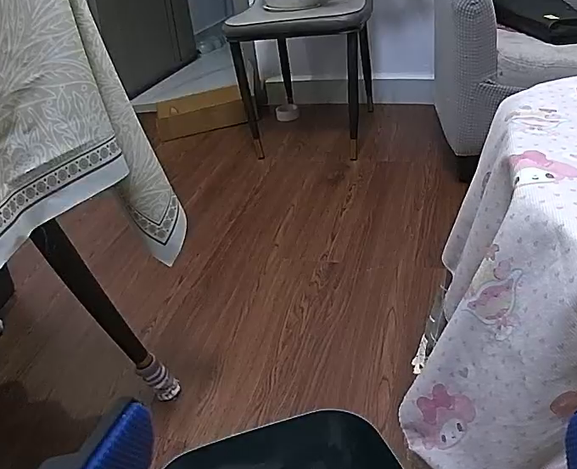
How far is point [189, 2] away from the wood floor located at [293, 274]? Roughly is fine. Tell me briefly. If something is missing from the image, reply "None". Looks like 2.29 meters.
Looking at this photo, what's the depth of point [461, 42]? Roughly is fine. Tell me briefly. Somewhere near 1.07 meters.
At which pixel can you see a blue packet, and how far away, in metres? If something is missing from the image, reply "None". None
